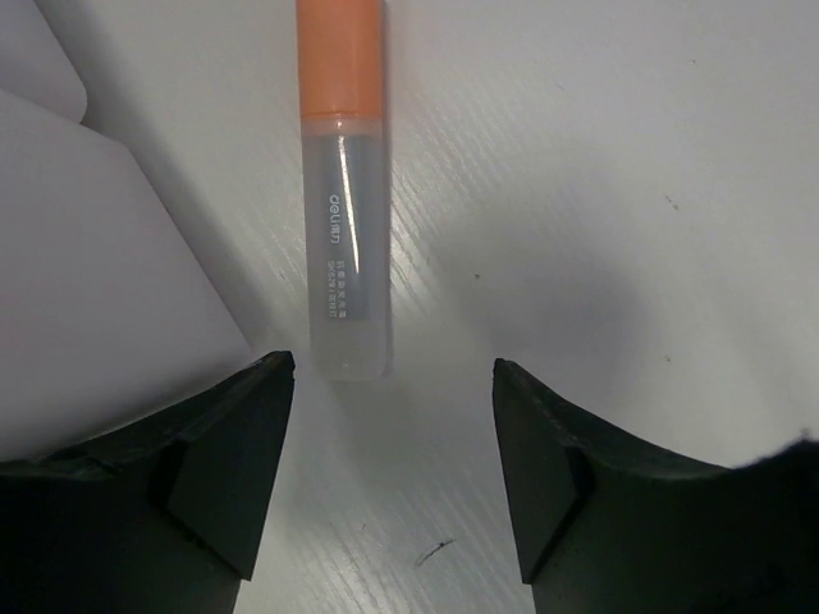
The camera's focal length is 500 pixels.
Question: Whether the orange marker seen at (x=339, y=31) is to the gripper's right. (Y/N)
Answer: N

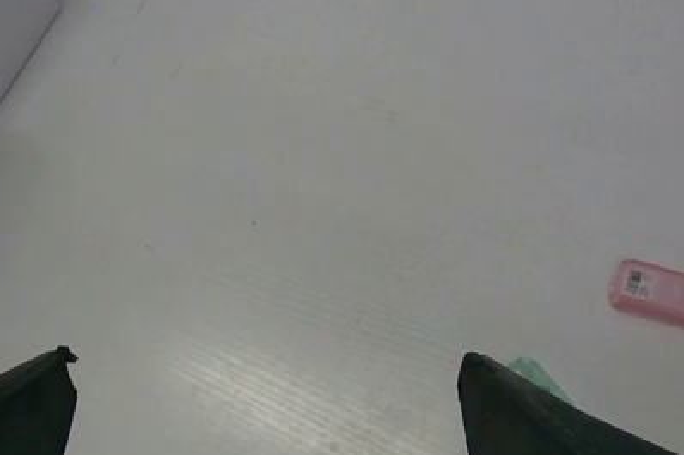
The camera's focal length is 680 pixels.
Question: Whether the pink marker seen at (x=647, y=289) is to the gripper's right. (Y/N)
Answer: Y

